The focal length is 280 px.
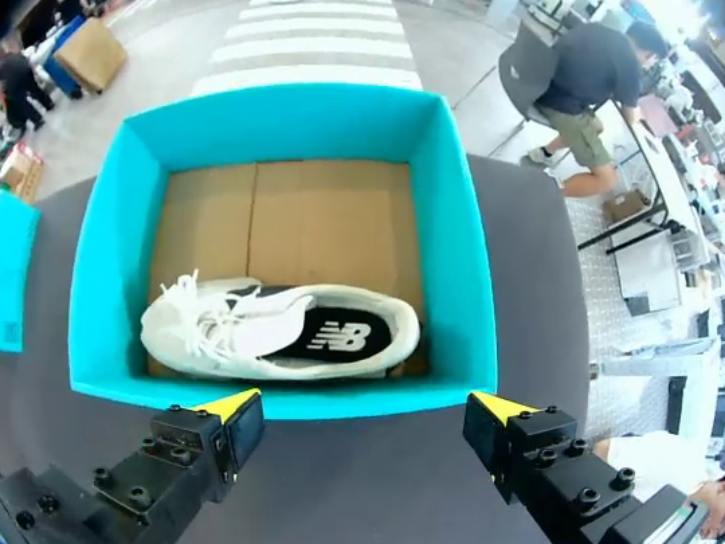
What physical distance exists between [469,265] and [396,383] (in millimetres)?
131

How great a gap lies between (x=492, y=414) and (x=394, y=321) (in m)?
0.143

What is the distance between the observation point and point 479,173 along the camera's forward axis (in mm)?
404

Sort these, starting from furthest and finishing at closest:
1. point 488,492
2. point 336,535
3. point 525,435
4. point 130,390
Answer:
1. point 488,492
2. point 336,535
3. point 130,390
4. point 525,435

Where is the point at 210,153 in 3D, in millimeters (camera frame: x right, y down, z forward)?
(-201, -160, 314)

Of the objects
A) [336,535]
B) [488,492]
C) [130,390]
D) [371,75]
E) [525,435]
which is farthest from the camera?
[371,75]

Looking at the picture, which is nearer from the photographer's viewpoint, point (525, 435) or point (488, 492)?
point (525, 435)

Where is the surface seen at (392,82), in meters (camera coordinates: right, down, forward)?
(0.184, -1.196, 1.486)

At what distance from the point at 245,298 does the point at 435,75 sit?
2021mm

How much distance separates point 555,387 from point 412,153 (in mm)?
403

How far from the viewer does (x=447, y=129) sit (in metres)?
0.250

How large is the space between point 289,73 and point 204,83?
576 mm

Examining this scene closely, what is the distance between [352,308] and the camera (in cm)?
27.5

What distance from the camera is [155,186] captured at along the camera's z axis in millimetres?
297

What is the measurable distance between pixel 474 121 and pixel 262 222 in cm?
166.7

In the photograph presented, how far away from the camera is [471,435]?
0.302 feet

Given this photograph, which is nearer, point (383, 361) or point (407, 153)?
point (383, 361)

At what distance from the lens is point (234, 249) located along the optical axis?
318 mm

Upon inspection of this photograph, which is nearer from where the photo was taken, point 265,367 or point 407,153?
point 265,367

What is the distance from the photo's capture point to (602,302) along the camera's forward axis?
4.199 ft

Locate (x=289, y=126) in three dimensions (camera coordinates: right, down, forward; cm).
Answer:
(-8.5, -17.1, 29.3)

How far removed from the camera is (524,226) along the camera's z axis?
15.43 inches

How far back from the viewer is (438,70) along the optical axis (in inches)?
62.87
